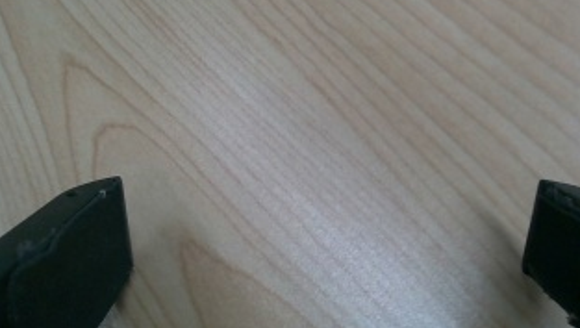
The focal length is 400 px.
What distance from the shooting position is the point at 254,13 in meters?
0.134

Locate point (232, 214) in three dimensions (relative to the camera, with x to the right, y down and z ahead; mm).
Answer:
(-14, 13, 101)

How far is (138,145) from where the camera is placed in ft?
0.361

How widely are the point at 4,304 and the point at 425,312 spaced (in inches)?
3.16

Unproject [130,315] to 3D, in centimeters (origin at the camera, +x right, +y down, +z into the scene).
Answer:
(-3.6, 3.4, 9.0)

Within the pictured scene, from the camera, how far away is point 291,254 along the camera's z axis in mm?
97

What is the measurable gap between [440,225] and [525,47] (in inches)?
2.79

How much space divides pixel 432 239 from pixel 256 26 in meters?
0.085

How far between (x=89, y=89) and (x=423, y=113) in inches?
3.85

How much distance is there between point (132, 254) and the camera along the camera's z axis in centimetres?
9.5

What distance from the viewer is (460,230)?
100 millimetres

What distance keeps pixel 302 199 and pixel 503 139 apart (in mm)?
59

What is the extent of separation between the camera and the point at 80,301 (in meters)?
0.068

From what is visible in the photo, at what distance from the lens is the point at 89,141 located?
0.362ft

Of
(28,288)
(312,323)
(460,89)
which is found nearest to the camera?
(28,288)

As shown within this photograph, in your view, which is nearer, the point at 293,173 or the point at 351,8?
the point at 293,173

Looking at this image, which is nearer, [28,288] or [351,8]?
[28,288]

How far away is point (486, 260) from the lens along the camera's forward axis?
97 mm

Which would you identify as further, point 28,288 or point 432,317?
point 432,317

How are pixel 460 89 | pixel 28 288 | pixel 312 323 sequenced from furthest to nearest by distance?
pixel 460 89 → pixel 312 323 → pixel 28 288

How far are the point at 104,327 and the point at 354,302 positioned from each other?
56mm

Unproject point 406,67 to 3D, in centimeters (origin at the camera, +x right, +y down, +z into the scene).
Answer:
(3.6, -3.0, 12.4)

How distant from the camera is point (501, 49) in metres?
0.128
